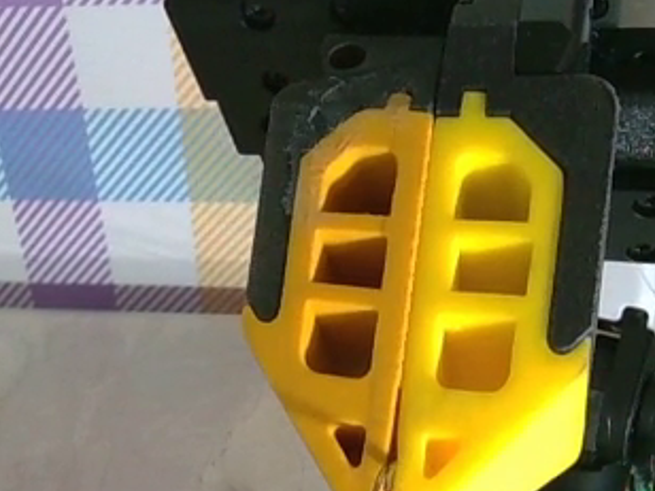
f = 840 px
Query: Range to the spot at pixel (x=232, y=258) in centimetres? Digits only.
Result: 80.9
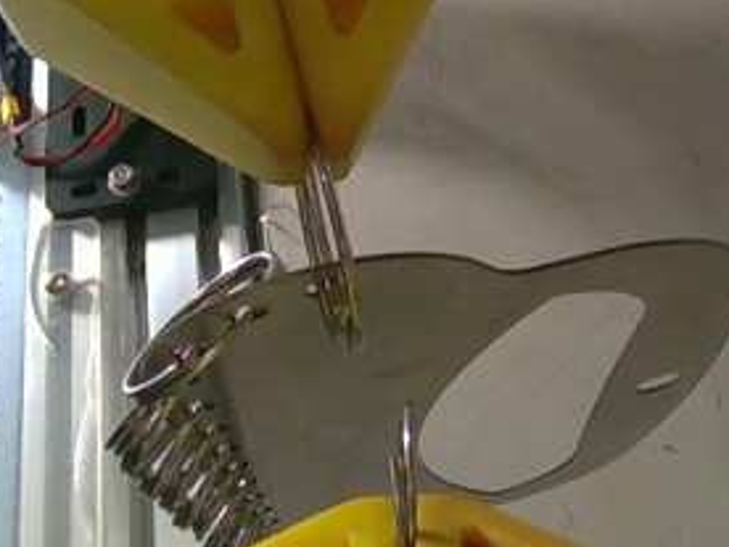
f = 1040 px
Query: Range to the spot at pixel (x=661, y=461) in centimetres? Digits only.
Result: 36.1
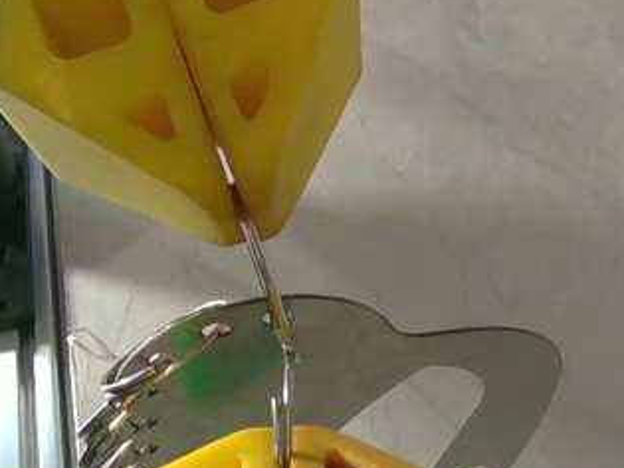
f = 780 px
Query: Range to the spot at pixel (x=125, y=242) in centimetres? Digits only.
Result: 46.4
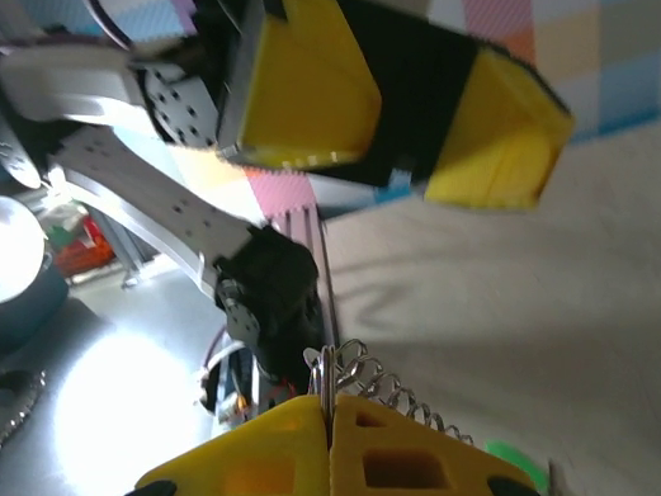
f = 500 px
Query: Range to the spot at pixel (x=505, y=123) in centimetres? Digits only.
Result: 15.8
